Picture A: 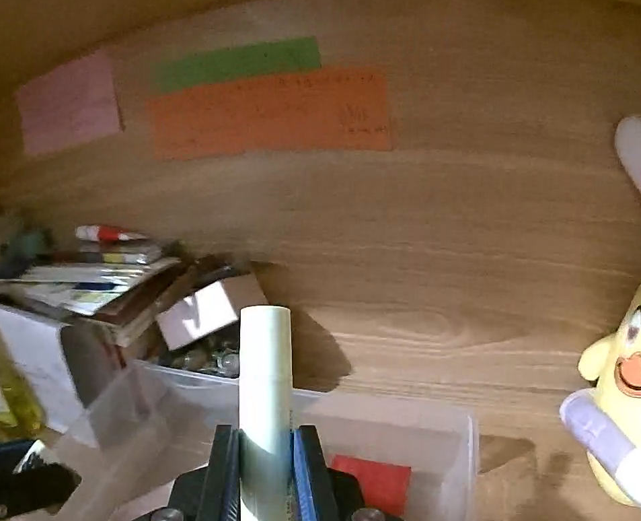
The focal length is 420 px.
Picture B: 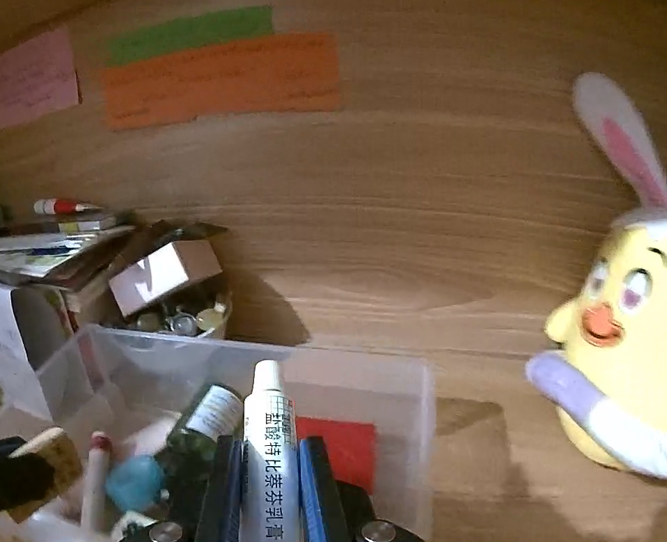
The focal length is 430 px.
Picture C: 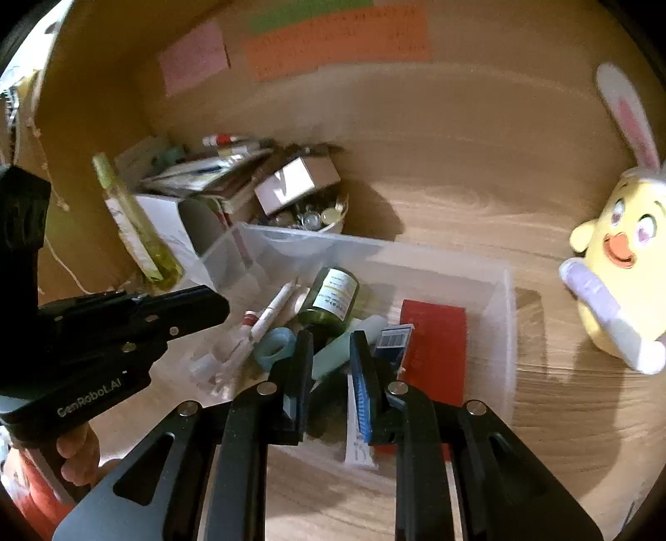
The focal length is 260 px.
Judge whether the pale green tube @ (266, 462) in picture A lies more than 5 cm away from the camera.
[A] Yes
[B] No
A
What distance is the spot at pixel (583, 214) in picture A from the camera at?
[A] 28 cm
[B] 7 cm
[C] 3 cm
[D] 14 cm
A
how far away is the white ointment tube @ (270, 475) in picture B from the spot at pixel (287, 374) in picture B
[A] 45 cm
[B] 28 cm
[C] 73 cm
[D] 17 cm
D
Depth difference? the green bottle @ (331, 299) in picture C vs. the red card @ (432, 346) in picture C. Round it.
3 cm.
